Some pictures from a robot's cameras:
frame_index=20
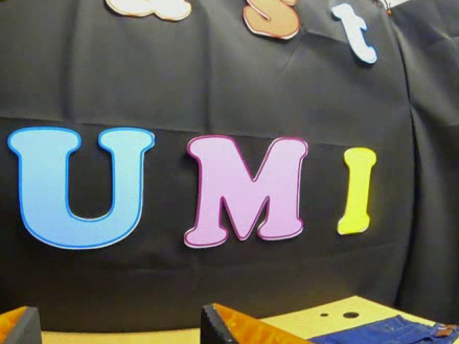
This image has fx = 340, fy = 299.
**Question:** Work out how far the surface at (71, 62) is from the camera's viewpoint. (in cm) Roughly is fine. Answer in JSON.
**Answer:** {"result_cm": 66}

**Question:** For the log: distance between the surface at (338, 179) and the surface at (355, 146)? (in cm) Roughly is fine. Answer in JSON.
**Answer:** {"result_cm": 14}

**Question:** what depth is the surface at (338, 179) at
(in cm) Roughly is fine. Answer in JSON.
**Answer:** {"result_cm": 97}

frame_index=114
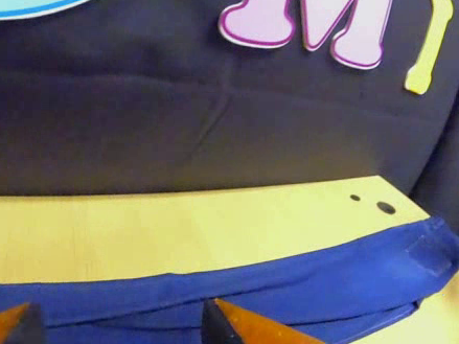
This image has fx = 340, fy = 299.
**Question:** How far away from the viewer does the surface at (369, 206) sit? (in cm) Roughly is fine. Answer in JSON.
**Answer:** {"result_cm": 66}

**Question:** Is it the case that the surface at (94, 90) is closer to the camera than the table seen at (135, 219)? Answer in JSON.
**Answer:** {"result": true}

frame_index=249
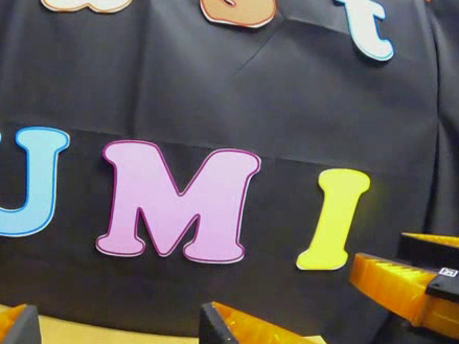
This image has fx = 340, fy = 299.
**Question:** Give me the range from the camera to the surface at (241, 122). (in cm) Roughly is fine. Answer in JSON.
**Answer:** {"result_cm": 56}

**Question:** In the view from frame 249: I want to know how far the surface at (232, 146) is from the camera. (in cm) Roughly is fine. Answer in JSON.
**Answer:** {"result_cm": 57}

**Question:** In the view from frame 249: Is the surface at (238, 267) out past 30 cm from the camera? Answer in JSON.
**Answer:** {"result": true}

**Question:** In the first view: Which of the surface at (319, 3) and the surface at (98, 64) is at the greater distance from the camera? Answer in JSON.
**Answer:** {"result": "surface at (319, 3)"}

